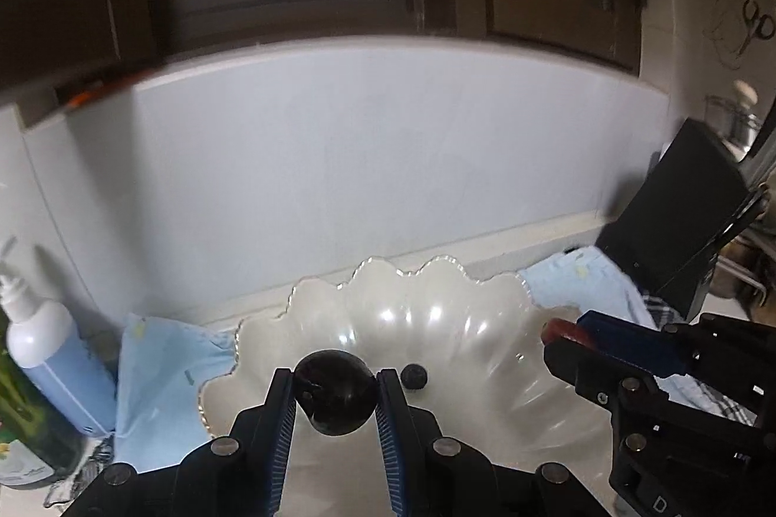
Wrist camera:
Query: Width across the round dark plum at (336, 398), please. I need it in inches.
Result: ~1.0 in
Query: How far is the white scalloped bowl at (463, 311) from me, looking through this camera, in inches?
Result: ~11.6 in
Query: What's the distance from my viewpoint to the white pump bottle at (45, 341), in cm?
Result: ~18.9 cm
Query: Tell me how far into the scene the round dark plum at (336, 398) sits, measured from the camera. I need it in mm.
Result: ~108 mm
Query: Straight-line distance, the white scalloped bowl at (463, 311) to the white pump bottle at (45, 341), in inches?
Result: ~12.9 in
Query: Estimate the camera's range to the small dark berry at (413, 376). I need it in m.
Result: ~0.272 m
